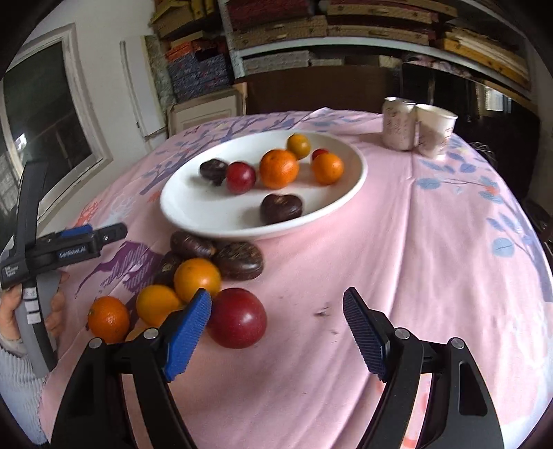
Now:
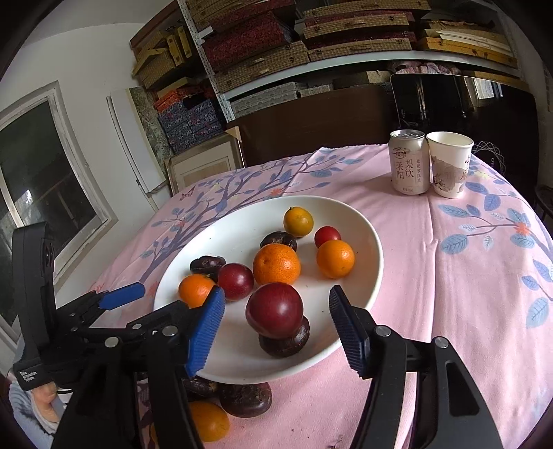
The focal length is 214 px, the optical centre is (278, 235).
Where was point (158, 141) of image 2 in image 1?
[164, 88]
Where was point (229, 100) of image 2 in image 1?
[242, 58]
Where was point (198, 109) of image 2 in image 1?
[209, 62]
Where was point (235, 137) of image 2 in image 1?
[241, 92]
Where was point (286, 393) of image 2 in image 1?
[277, 262]
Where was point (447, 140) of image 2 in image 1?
[433, 111]
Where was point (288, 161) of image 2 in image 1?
[292, 113]
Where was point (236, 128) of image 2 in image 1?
[243, 84]
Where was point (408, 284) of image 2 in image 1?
[385, 198]
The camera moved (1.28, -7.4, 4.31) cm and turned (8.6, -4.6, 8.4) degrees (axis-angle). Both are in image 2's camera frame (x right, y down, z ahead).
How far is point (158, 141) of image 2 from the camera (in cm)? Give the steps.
In image 1: (164, 88)
Lens distortion: too large to triangulate
Depth ≈ 131.7 cm
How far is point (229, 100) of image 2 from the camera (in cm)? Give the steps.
In image 1: (242, 58)
Lens distortion: too large to triangulate
Depth ≈ 106.7 cm
